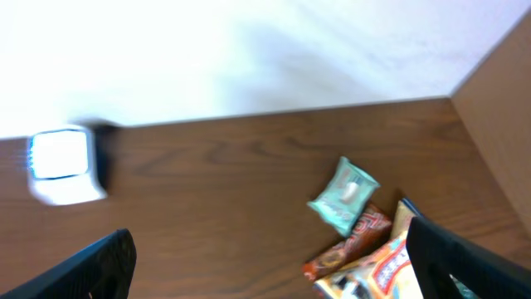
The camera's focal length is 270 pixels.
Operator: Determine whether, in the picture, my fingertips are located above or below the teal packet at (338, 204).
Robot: Below.
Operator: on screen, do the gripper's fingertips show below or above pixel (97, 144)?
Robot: Below.
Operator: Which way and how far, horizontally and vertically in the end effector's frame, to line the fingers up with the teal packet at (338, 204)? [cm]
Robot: Right: 13.1 cm, down: 21.8 cm.
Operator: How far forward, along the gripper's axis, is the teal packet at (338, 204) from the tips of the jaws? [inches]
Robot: 12.7 in.
